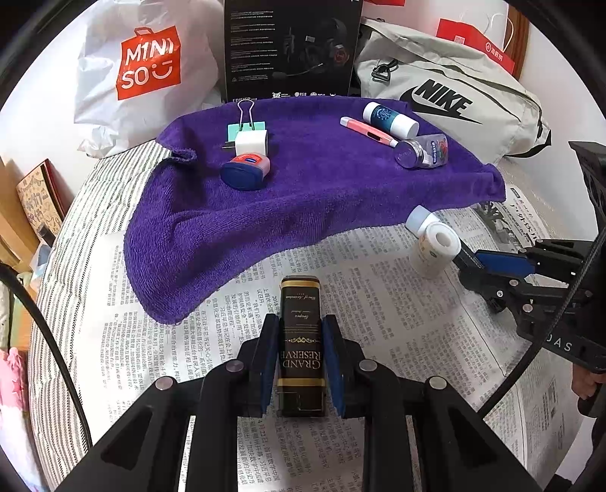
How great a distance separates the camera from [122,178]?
202mm

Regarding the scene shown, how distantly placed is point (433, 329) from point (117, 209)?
0.285 metres

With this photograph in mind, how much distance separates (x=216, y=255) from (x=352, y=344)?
0.281ft

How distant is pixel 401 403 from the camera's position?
5.6 cm

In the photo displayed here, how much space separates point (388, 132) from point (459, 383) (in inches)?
11.65

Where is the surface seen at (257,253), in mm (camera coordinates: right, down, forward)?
(-26, -6, 143)

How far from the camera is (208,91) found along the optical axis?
0.254 m

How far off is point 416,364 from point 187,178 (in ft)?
0.668

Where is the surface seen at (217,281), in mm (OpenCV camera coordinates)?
(-50, 11, 134)

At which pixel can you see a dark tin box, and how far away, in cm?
(300,333), 11.0 cm

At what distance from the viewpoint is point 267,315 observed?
11.7cm

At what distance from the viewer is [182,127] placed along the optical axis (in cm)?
20.0

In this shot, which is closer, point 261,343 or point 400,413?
point 400,413

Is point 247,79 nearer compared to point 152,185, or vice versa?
point 152,185

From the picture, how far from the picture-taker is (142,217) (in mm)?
113

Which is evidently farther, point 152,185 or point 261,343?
point 152,185

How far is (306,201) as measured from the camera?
0.432ft

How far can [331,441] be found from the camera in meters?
0.089
